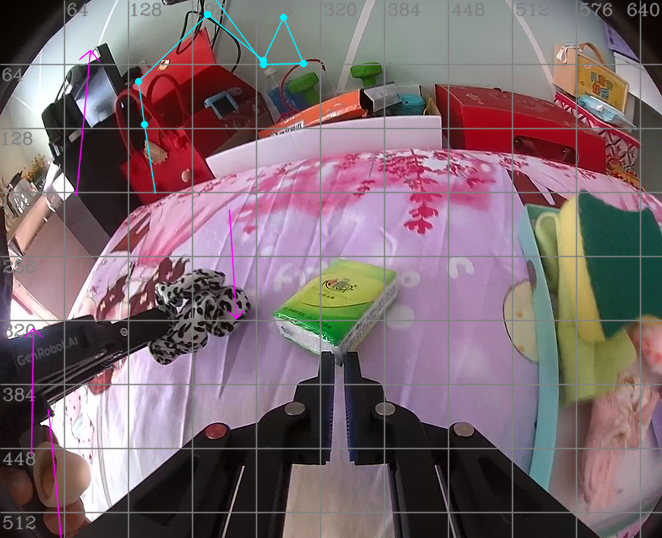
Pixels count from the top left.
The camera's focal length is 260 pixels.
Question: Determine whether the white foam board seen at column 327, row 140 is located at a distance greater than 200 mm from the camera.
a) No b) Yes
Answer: b

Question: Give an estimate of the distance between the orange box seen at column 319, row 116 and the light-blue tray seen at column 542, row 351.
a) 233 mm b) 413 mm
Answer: b

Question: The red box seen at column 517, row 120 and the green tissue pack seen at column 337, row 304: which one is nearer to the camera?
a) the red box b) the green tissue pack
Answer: b

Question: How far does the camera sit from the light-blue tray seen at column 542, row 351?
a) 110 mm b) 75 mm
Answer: a

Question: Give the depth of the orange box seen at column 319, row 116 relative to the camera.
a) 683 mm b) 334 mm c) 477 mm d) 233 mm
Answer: b

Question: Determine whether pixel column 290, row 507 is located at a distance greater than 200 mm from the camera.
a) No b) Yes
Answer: a

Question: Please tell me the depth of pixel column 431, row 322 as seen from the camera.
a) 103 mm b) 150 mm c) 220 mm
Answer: b

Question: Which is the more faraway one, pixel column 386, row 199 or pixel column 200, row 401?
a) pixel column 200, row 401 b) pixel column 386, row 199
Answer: b

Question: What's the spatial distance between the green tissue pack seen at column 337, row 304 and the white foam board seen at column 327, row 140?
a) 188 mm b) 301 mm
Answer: b

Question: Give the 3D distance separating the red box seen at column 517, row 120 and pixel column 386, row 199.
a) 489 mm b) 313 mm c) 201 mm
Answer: b

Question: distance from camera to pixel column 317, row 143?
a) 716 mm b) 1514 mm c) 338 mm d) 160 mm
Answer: c

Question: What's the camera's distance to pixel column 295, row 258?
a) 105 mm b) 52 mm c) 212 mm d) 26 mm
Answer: c

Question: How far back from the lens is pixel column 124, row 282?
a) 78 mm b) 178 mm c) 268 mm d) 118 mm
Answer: c

